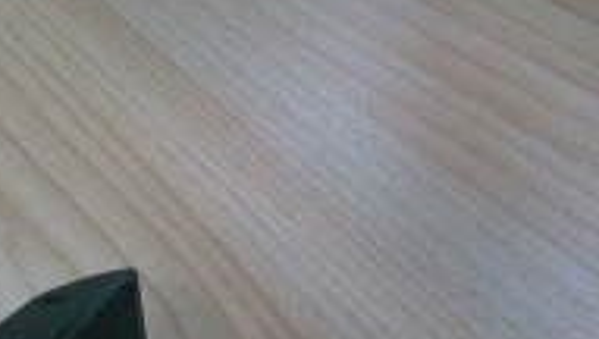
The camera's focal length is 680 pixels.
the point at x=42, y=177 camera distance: 11 centimetres
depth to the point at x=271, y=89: 12 centimetres
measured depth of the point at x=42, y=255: 11 centimetres
